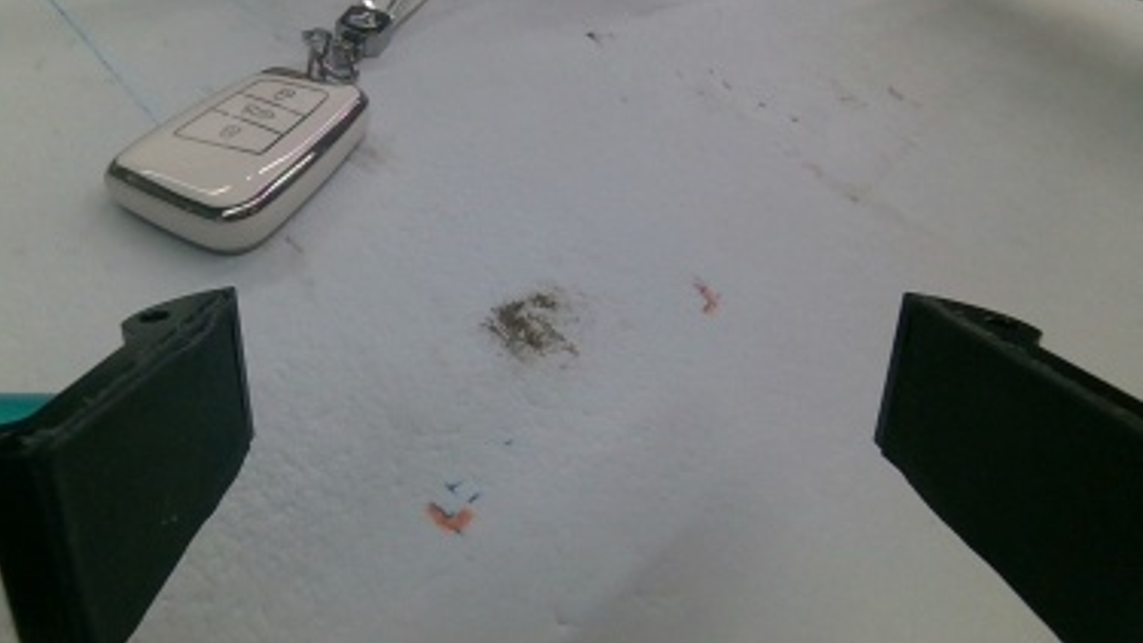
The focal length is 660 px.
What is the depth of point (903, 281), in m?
0.217
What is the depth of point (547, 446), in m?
0.151
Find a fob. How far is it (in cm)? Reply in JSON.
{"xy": [214, 178], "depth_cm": 16.0}
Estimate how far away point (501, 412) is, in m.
0.154
